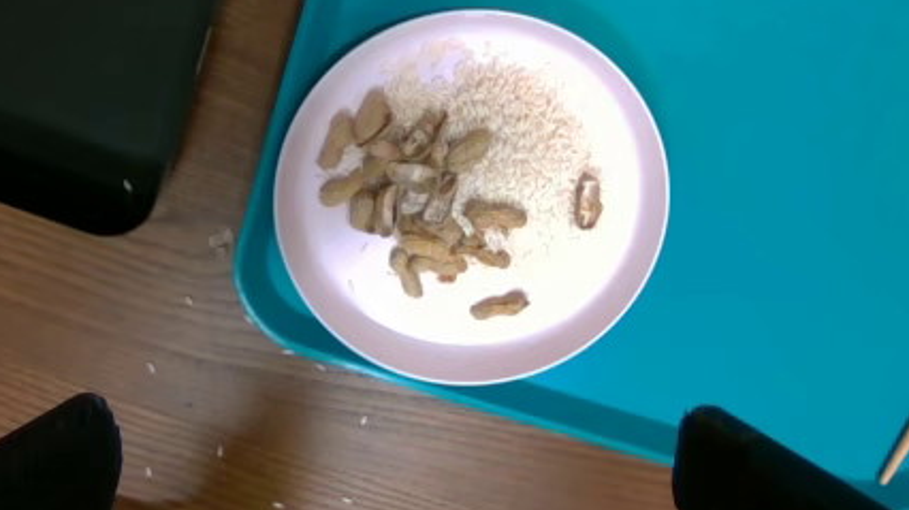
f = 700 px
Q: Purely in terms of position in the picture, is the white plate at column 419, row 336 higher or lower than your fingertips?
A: In the picture, the white plate at column 419, row 336 appears higher than the fingertips.
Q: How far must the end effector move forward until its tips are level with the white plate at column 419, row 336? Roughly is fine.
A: 9 inches along the approach axis.
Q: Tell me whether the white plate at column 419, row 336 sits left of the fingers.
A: No.
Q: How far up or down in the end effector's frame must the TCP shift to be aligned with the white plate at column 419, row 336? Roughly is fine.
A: You'd move 6 inches down.
